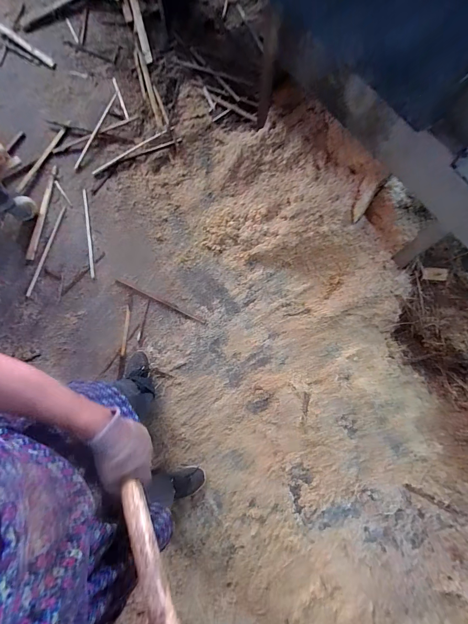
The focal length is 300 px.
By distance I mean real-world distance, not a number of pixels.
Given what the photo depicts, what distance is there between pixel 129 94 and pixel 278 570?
95.84 inches

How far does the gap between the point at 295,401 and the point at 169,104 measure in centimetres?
162.1

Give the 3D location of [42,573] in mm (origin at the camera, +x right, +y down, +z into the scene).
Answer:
(-171, 234, 266)

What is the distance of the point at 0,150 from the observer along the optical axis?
4.106 feet

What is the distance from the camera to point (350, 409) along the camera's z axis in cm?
126.3

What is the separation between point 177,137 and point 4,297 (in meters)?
1.149

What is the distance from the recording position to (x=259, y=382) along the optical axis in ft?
4.251

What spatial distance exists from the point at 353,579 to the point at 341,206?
1.456 m

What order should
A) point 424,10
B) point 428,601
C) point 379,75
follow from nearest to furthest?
point 424,10 < point 379,75 < point 428,601

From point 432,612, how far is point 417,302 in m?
1.174

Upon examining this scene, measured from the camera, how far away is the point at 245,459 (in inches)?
48.50

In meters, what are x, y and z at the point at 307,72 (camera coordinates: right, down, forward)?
(0.258, -0.839, 1.040)

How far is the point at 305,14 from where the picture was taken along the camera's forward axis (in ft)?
2.785

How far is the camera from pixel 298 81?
1.105m

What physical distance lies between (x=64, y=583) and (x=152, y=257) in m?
1.296

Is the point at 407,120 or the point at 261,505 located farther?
the point at 261,505

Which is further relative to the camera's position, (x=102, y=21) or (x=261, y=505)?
(x=102, y=21)

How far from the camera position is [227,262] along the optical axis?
142.9 cm

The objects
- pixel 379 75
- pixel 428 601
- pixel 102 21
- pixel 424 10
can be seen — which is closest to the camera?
pixel 424 10

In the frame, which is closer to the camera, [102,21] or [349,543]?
[349,543]

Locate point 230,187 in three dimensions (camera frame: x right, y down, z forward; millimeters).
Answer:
(-17, -610, 1461)

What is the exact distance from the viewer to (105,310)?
138.6cm

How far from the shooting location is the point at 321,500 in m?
1.197
